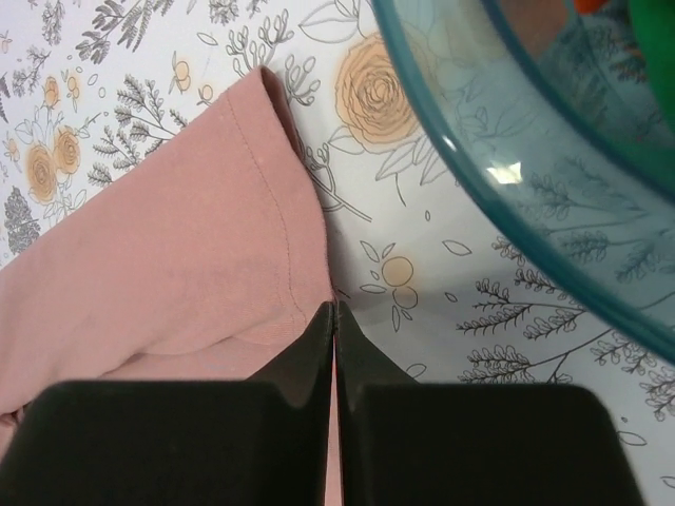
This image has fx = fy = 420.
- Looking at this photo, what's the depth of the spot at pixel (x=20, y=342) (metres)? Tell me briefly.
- The camera sees the spot at pixel (x=20, y=342) at a depth of 0.324 m.
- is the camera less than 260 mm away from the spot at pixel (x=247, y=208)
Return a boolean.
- True
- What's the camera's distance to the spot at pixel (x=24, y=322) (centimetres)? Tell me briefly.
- The camera is separated from the spot at pixel (x=24, y=322) by 31.5 cm.
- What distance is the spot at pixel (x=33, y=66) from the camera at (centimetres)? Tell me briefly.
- The spot at pixel (x=33, y=66) has a depth from the camera of 26.7 cm.
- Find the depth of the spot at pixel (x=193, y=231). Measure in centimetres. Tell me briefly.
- The z-distance from the camera to the spot at pixel (x=193, y=231) is 20.2 cm.
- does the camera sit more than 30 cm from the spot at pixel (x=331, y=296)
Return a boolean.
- False
